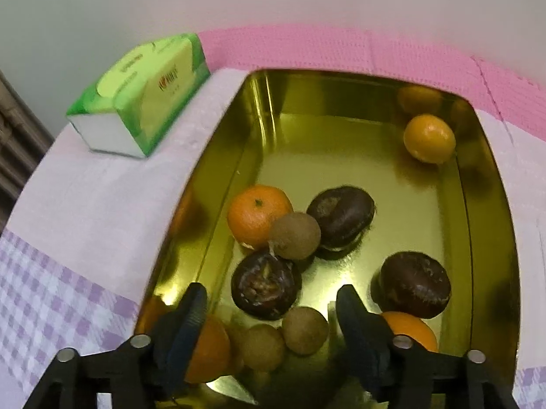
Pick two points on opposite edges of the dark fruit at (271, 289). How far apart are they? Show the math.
Real size ~ 3.7 cm
Edge pixels: (235, 269), (294, 301)
Size in pixels = sqrt((294 - 235)**2 + (301 - 269)**2) = 67 px
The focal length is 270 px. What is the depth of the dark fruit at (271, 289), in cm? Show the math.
Depth = focal length * real size / size in pixels = 270 * 3.7 / 67 = 14.9 cm
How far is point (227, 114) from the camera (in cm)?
16.8
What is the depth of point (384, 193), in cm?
17.8
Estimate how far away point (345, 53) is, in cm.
27.6
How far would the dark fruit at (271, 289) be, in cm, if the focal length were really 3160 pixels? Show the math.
Depth = focal length * real size / size in pixels = 3160 * 3.7 / 67 = 174.5 cm
